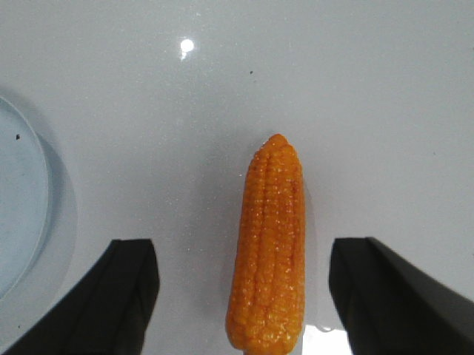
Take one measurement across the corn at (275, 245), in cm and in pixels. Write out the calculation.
Actual size ≈ 4.1 cm
Edges: (239, 241), (305, 250)
Size in pixels = sqrt((305 - 239)^2 + (250 - 241)^2) = 67 px
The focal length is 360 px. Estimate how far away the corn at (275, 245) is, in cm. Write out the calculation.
Depth = focal length * actual size / size in pixels = 360 * 4.1 / 67 = 22.0 cm
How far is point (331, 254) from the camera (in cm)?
11.0
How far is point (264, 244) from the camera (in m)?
0.22
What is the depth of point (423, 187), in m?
0.26
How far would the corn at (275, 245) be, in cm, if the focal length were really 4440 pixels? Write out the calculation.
Depth = focal length * actual size / size in pixels = 4440 * 4.1 / 67 = 271.7 cm
